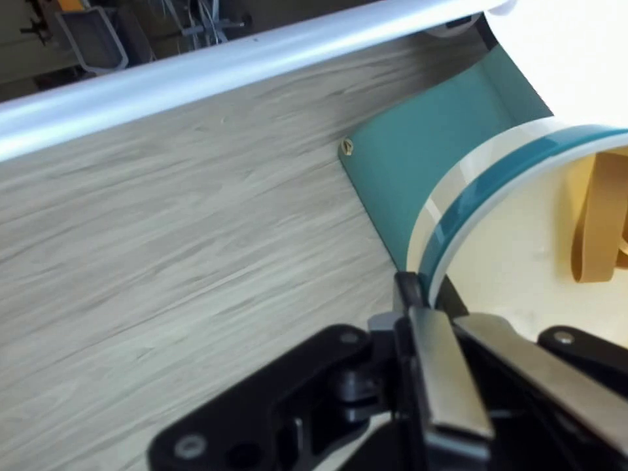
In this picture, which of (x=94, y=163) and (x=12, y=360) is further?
(x=94, y=163)

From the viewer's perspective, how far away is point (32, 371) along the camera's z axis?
3.767 ft

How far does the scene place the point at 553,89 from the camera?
356 mm

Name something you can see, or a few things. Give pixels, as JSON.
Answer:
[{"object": "cream pot", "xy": [524, 261]}]

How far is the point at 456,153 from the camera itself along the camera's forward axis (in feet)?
4.48

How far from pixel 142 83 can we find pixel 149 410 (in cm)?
112.6

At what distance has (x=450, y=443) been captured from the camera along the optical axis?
7.4 centimetres

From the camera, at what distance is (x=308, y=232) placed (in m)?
1.41

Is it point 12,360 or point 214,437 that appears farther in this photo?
point 12,360

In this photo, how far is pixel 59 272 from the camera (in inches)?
47.12

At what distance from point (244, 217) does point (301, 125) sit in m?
0.35

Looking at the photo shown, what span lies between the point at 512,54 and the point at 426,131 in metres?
1.02

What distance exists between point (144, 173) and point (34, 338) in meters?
0.48

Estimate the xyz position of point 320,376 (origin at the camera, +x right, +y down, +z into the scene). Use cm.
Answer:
(0.1, 3.0, 10.1)

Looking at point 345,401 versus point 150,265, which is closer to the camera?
point 345,401

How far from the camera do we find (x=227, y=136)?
139.5cm

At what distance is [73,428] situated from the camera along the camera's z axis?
1.15 metres

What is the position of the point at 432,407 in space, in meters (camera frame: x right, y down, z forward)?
(0.021, 0.031, 0.084)
